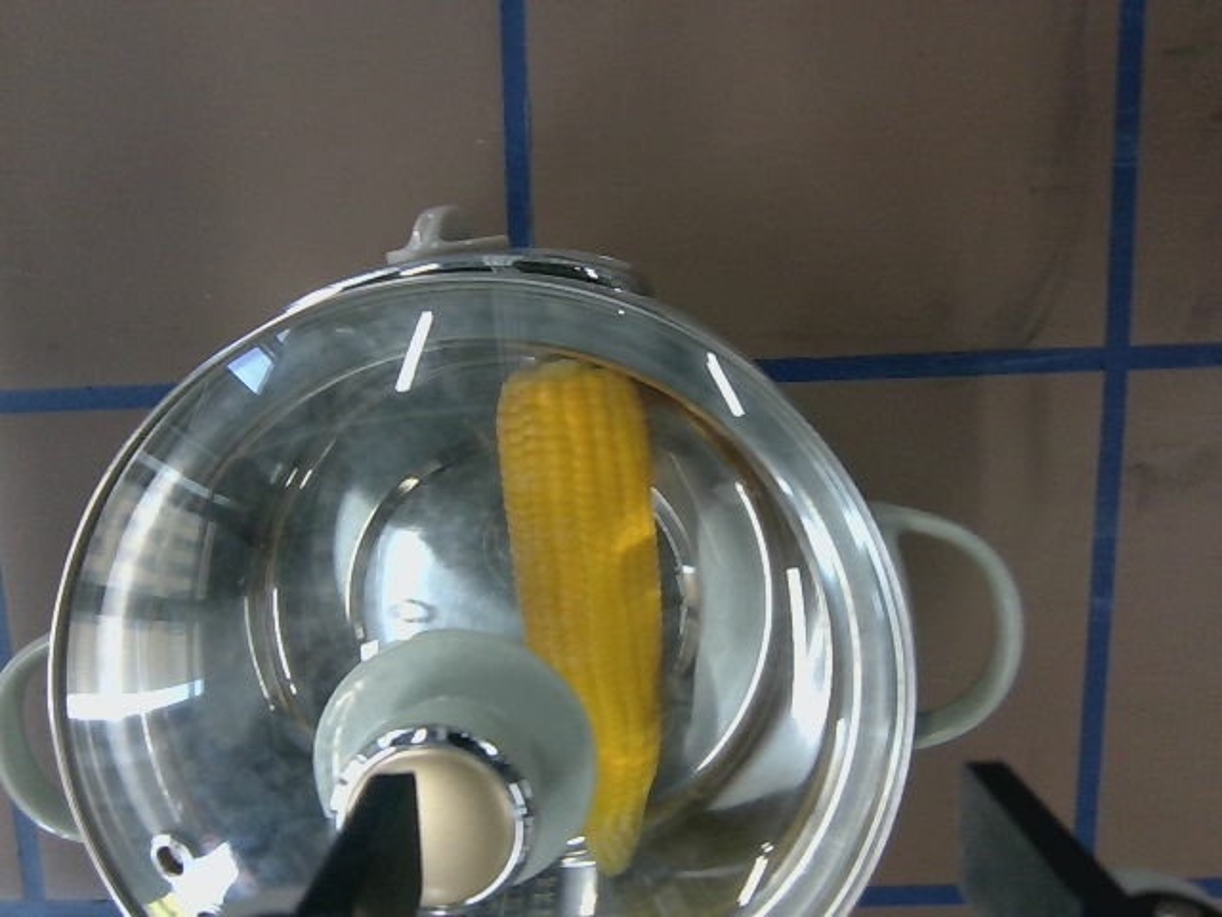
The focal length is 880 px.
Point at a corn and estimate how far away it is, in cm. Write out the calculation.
Pixel: (569, 419)
Endpoints: (524, 624), (659, 609)
Span in pixels = √((659 − 524)² + (624 − 609)²) = 136 px
Physical span ≈ 4.5 cm
Depth = focal length × physical span / span in pixels = 880 × 4.5 / 136 = 29.1 cm
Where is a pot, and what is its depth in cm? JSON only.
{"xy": [478, 530], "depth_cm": 33.3}
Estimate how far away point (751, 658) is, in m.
0.328
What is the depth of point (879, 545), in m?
0.236
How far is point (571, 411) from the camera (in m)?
0.274
